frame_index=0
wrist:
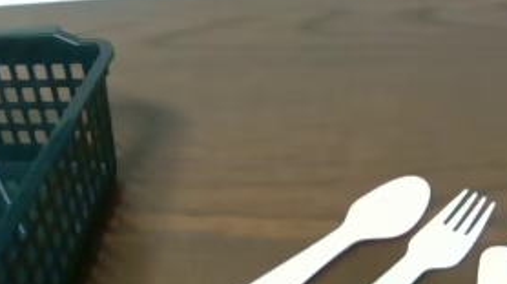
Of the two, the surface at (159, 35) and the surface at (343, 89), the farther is the surface at (159, 35).
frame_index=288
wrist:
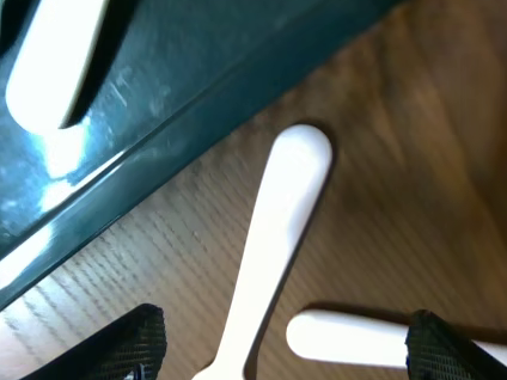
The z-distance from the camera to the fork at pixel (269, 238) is 0.158 metres.
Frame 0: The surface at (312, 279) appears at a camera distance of 0.298 metres.
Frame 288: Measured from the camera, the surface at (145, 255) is 0.162 metres away.
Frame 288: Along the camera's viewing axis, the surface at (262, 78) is 0.144 metres out.
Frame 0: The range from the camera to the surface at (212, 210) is 0.345 metres.
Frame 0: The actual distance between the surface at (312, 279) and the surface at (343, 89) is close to 0.182 metres.
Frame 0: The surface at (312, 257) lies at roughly 0.308 metres from the camera.
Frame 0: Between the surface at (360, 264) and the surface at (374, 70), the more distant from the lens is the surface at (374, 70).
